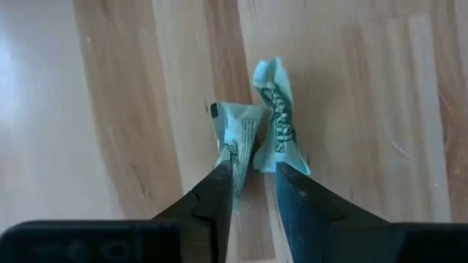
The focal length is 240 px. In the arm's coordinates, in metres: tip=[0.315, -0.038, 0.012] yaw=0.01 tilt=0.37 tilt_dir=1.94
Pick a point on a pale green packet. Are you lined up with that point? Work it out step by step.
Pale green packet: at (278, 150)
Going straight down, the gripper lands at: (258, 172)
Gap right in the picture ~ 0.010 m
Gap up in the picture ~ 0.011 m
Picture right, in the arm's axes = (cos(yaw), sin(yaw)) = (cos(0.01), sin(0.01)) = (1.000, 0.010)
Picture up, in the arm's axes = (-sin(yaw), cos(yaw)) = (-0.010, 1.000)
Move = gap right * picture right + gap up * picture up = 0.010 * (1.000, 0.010) + 0.011 * (-0.010, 1.000) = (0.010, 0.011) m
New position = tip + move = (0.315, -0.038) + (0.010, 0.011) = (0.325, -0.027) m
Length of the move = sqrt(0.010**2 + 0.011**2) = 0.015 m
Lined up (within 0.02 m)? 0.015 < 0.02, so yes
